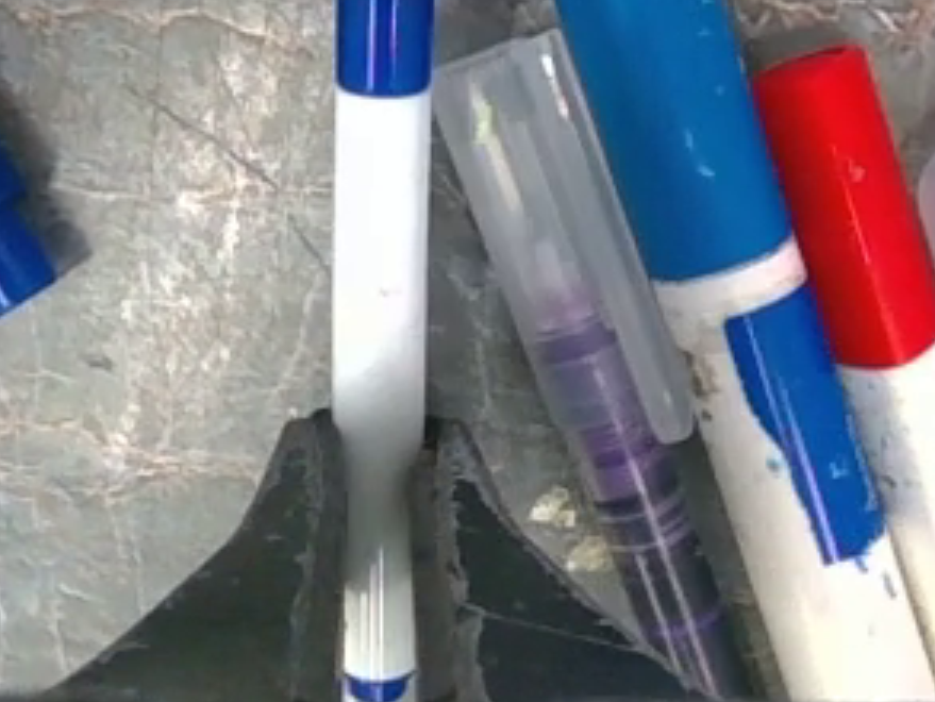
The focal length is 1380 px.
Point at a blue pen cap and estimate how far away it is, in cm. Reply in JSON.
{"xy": [649, 33], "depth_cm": 12.7}
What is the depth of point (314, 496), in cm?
11.7
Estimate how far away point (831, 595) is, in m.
0.139
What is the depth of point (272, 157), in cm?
15.1
